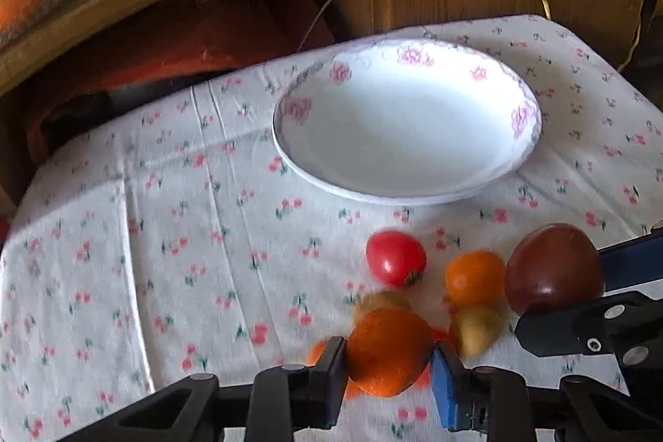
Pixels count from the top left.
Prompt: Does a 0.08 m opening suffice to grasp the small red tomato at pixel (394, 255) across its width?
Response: Yes

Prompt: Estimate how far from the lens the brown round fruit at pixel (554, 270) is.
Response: I'd estimate 14.4 cm.

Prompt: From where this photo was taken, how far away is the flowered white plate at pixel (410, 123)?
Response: Looks like 29.8 cm.

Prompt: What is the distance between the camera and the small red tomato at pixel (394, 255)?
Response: Approximately 21.5 cm.

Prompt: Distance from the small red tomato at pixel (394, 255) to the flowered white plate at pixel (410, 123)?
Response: About 12.7 cm.

